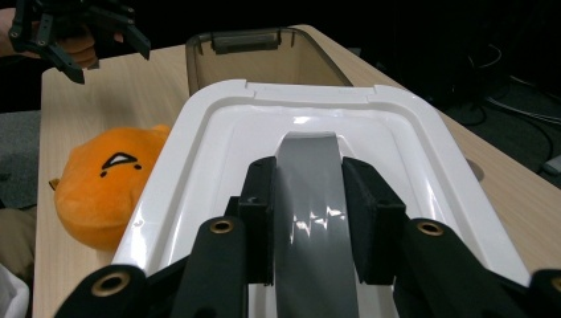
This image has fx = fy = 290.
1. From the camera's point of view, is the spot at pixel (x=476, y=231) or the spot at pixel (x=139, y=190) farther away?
spot at pixel (x=139, y=190)
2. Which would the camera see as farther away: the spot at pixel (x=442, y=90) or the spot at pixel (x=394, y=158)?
spot at pixel (x=442, y=90)
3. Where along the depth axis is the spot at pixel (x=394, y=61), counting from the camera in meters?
1.714
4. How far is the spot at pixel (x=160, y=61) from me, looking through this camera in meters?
0.586
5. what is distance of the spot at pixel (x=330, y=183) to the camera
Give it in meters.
0.091
